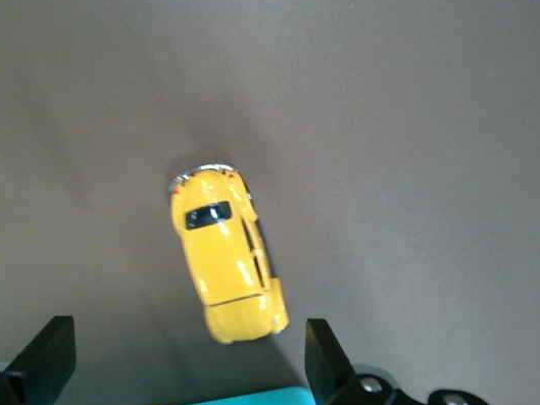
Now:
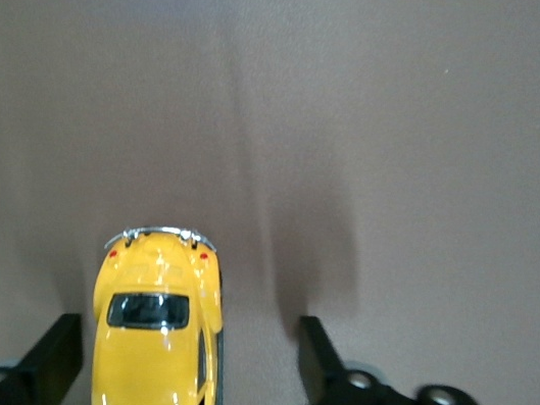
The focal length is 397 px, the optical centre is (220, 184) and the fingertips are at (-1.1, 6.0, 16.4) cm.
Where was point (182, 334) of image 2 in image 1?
[231, 222]
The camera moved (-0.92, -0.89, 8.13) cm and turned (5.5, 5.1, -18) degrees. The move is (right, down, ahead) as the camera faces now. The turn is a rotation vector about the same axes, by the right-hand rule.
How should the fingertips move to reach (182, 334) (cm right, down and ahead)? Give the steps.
Same point in image 1: (231, 222)
Lens distortion: small
Without the rotation = (231, 222) rotated by (-5.5, -5.1, 18) degrees = (178, 257)
Disparity in y = 257 - 334 = -77 px
Pixels from centre = 257 - 184 = 73 px
Depth = (focal length * move down - pixels from centre * move ahead) / disparity = (397 * (-0.89) - 73 * 8.13) / (-77) = (-353.33 - 593.49) / (-77) = -946.82 / (-77) = 12.3 cm
Right of the camera = (x - centre x) * depth / focal length = (182 - 220) * 12.3 / 397 = -1.2 cm
Down from the camera = (y - centre y) * depth / focal length = (334 - 184) * 12.3 / 397 = 4.6 cm
From the fingertips = (right, down, depth) - fingertips = (-1.2, 4.6, 12.3) - (-1.1, 6.0, 16.4) = (-0.1, -1.4, -4.1) cm
Is that point where the fingertips would close? maybe
